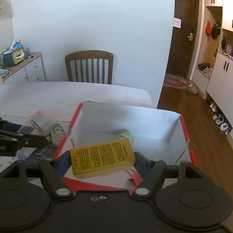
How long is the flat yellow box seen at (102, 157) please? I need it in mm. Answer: 61 millimeters
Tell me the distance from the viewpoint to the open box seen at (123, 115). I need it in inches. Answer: 14.1 inches
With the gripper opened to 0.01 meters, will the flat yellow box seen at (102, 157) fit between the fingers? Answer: No
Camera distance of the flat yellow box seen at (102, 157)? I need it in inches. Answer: 4.9 inches
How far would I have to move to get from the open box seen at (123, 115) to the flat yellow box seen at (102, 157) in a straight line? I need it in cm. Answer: 24.7 centimeters
